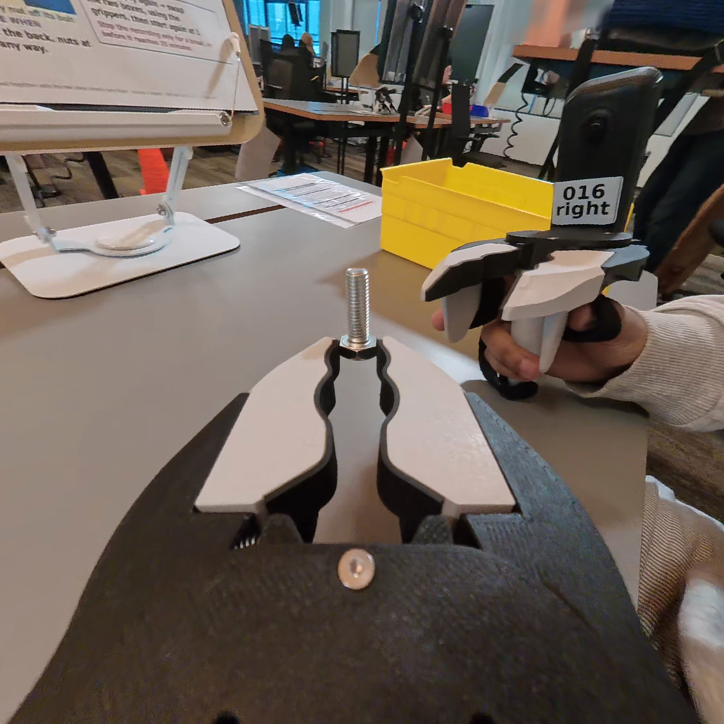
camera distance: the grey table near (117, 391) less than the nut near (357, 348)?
no
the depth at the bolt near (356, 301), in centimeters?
roughly 12.2 cm
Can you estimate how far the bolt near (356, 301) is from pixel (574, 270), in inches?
roughly 4.1 in
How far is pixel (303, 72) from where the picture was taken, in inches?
roughly 123.0 in
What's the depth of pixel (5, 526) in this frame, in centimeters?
roughly 15.4 cm
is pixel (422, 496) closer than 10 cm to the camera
yes
